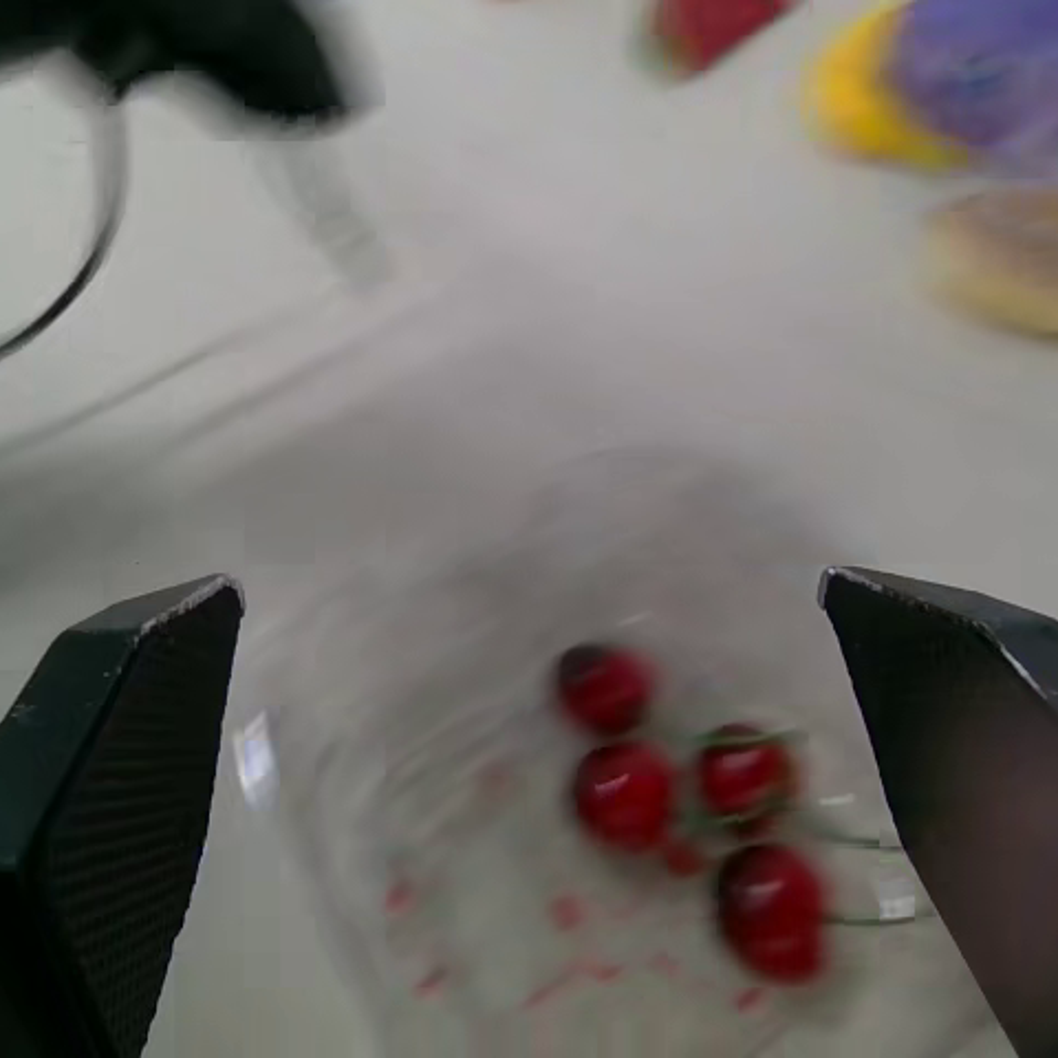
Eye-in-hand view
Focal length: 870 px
The physical width of the red cherry at (624, 783) comes out to 2.6 cm.
The camera sees the red cherry at (624, 783) at a depth of 23.4 cm.
